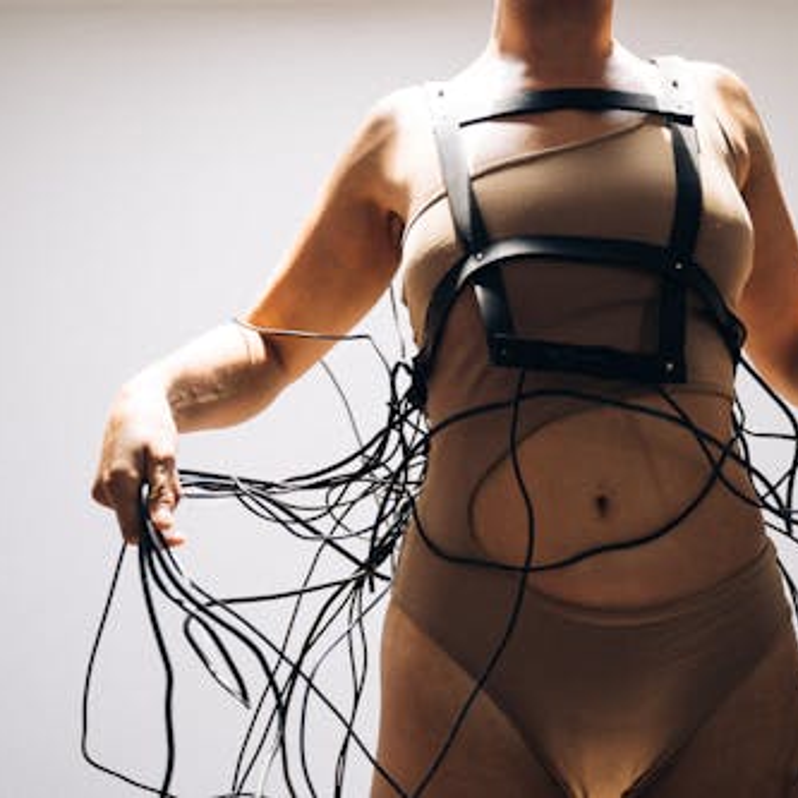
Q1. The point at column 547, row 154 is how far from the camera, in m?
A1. Roughly 1.52 meters from the viewpoint.

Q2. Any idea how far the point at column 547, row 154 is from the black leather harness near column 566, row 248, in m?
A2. 0.10 meters or so.

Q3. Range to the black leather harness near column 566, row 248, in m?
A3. Roughly 1.46 meters from the viewpoint.

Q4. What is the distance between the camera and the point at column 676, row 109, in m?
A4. 1.57 meters, roughly.

